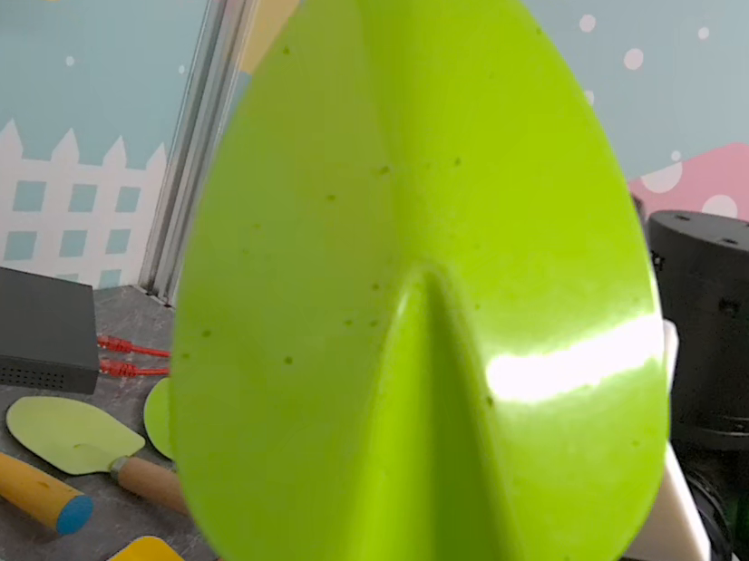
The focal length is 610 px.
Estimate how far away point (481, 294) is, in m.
0.072
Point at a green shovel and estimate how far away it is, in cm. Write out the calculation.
Position in the image: (419, 415)
Opposite edges: (174, 440), (667, 408)
Size in the image = sqrt((667 - 174)^2 + (440 - 408)^2) = 494 px
True size: about 6.4 cm
Depth = focal length * true size / size in the image = 610 * 6.4 / 494 = 7.9 cm
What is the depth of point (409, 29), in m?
0.077
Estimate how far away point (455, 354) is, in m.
0.071
